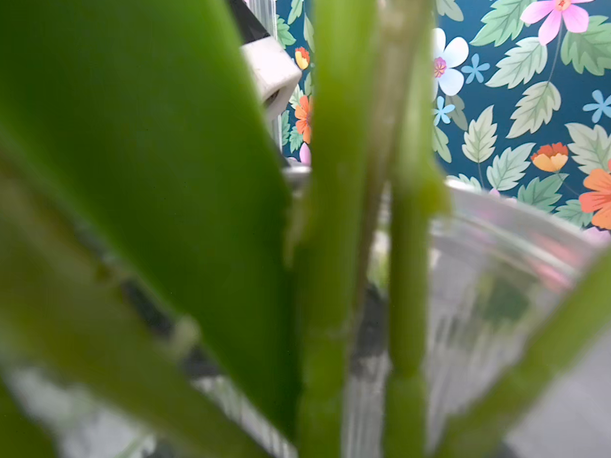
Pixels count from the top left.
> Distance of the spot at pixel (605, 107) relative to the spot at pixel (501, 174)? (Unit: inches) No need to be exact.
5 inches
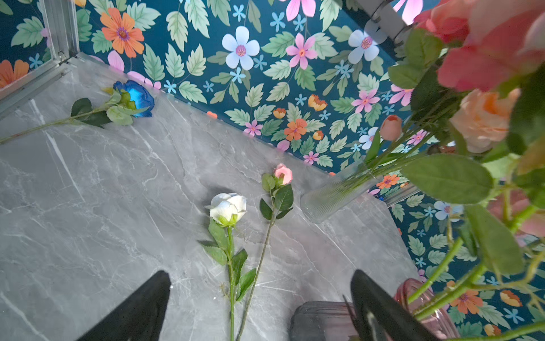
> Distance of the spot at pixel (396, 323) relative to the spot at pixel (187, 35)? (Unit: inches) No need to be exact.
21 inches
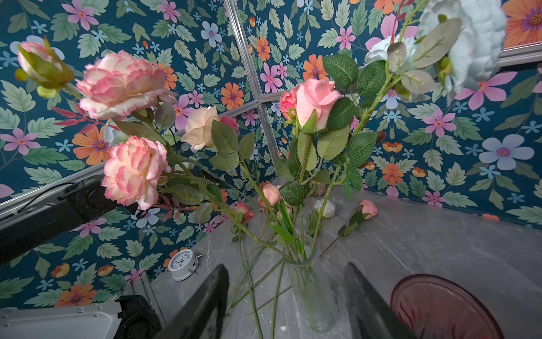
> Distance of the spot at pixel (434, 76) relative to the spot at pixel (178, 256)? (Unit: inches) No need to be exact.
32 inches
